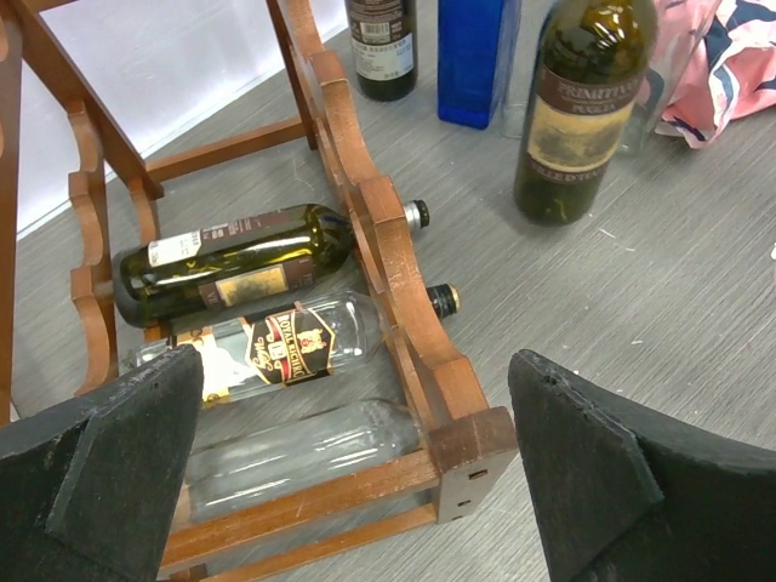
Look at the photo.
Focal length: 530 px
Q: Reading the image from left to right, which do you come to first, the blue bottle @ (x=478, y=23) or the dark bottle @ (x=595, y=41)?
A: The blue bottle.
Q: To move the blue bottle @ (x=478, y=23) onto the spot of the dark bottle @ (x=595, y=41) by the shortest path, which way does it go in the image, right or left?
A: Right.
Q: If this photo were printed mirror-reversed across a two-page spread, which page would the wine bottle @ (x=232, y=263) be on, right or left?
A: Right.
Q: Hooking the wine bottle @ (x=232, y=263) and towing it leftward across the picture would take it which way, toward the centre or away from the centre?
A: Away from the centre.
